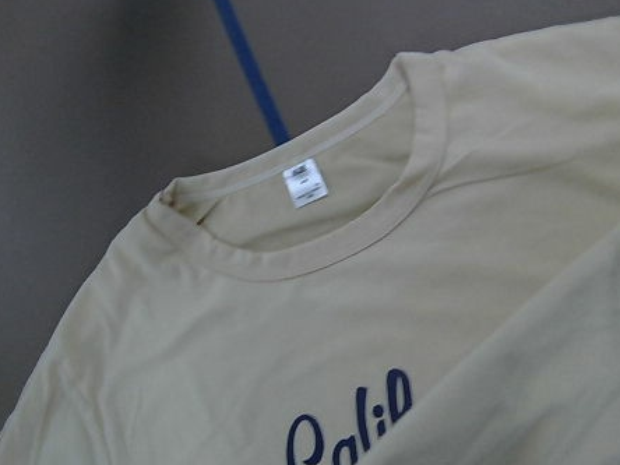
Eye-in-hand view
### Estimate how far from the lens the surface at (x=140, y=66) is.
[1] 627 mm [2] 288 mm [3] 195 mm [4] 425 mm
[4] 425 mm

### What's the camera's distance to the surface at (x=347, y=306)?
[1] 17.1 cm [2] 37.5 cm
[2] 37.5 cm

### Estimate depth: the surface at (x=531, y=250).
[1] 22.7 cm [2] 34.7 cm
[2] 34.7 cm

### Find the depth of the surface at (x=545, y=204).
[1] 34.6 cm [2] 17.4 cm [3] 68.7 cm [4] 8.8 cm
[1] 34.6 cm

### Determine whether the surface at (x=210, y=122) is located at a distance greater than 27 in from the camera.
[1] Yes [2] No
[2] No

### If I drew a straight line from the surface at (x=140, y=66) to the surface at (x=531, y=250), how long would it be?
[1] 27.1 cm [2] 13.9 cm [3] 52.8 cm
[1] 27.1 cm

